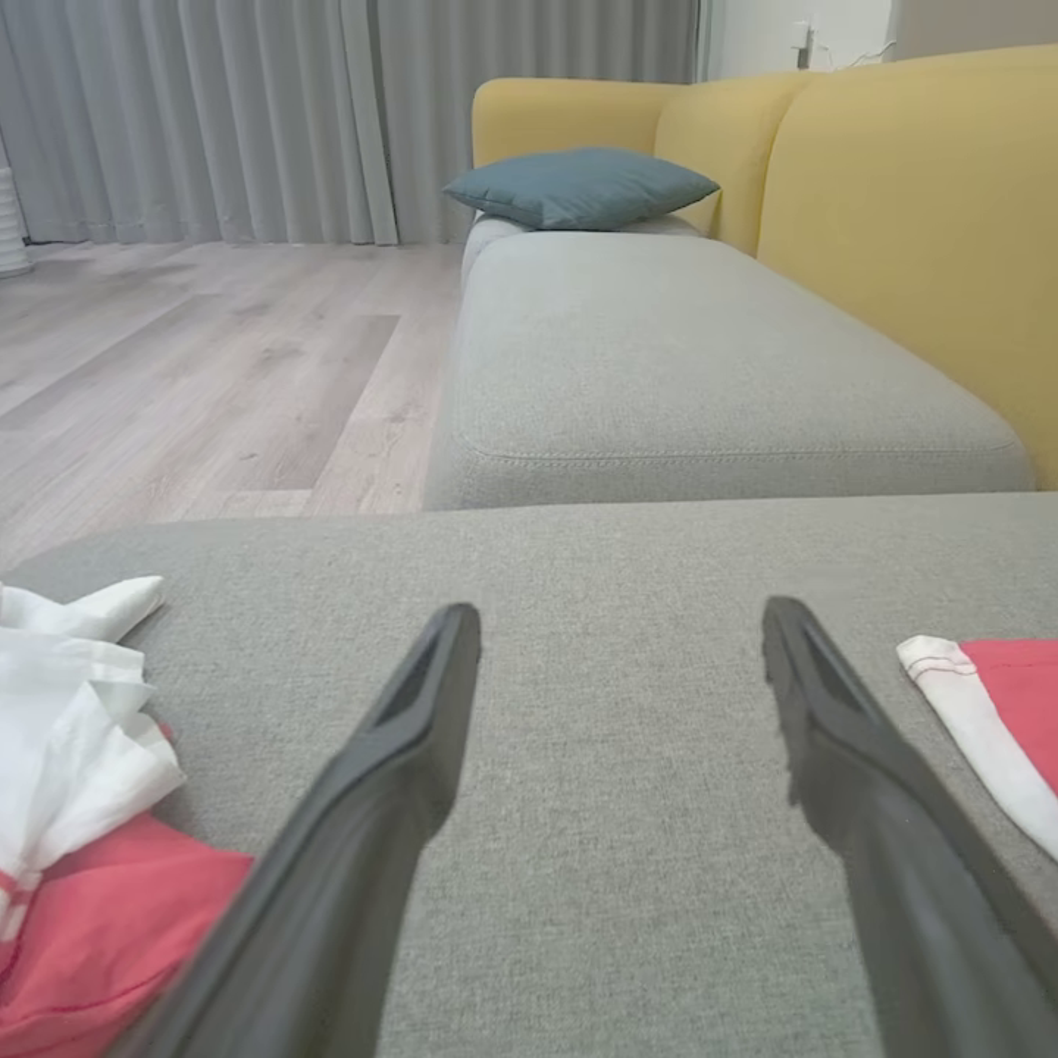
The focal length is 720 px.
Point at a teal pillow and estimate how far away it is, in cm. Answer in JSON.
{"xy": [594, 188], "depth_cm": 155.6}
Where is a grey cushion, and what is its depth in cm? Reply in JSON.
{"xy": [626, 927], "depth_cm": 20.4}
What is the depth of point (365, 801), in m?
0.072
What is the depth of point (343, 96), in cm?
310.2
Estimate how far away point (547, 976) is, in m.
0.192
